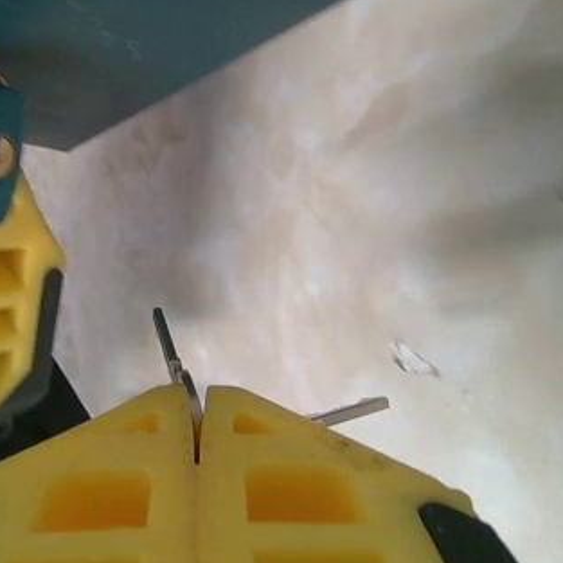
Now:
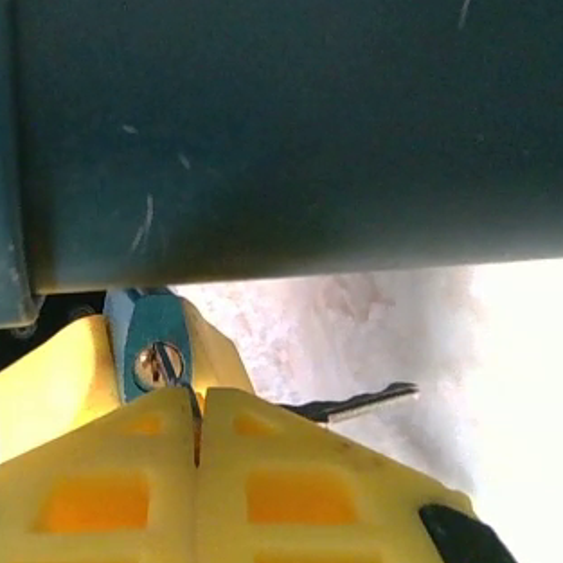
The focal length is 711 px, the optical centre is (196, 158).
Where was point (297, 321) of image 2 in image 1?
[89, 198]
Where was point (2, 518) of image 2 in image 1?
on the gripper
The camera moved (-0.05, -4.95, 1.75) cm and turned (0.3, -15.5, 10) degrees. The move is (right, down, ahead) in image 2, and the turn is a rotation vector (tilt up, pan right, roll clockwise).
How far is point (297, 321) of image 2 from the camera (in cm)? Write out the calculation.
In image 1: (89, 198)
Lens distortion: small
Without the rotation = (89, 198) rotated by (-0.3, 15.5, -10) degrees = (290, 203)
Shift in y = 203 - 321 = -118 px
Pixels from centre = 203 - 158 = 45 px
Depth = (focal length * move down - pixels from centre * move ahead) / shift = (711 * (-4.95) - 45 * 1.75) / (-118) = (-3519.45 - 78.75) / (-118) = -3598.2 / (-118) = 30.5 cm
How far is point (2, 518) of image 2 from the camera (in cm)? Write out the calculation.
In image 1: it moves with the camera, so can't triangulate
Depth by eye ~ 6.2 cm
